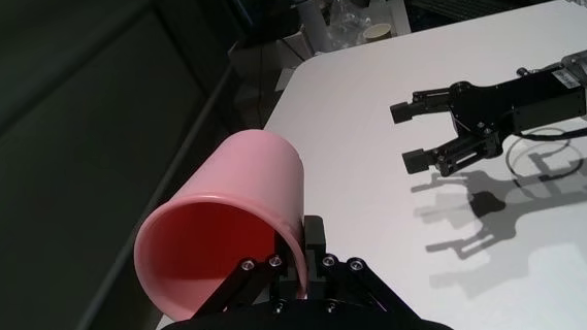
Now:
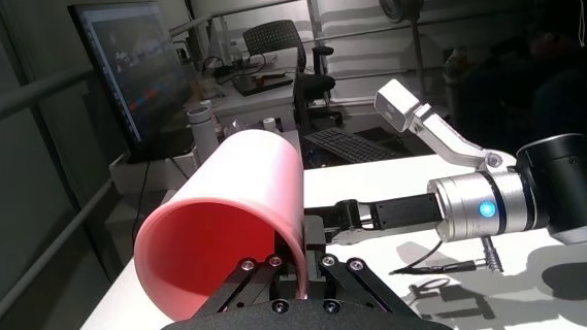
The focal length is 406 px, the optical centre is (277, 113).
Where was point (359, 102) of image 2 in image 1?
out of view
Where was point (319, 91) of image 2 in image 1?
out of view
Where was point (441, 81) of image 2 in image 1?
out of view
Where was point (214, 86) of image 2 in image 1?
out of view
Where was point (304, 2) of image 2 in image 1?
out of view
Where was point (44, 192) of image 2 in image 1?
[179, 81]
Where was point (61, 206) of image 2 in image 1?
[194, 92]
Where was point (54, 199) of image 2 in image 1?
[187, 87]
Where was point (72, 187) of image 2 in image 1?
[199, 75]
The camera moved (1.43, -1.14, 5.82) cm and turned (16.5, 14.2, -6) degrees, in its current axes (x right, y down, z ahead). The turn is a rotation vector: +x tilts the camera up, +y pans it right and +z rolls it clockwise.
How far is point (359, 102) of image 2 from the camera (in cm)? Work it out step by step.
Match in image 1: out of view, so can't triangulate
Depth by eye ~ 322.9 cm
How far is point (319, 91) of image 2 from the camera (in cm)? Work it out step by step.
Match in image 1: out of view, so can't triangulate
Depth by eye ~ 269.5 cm
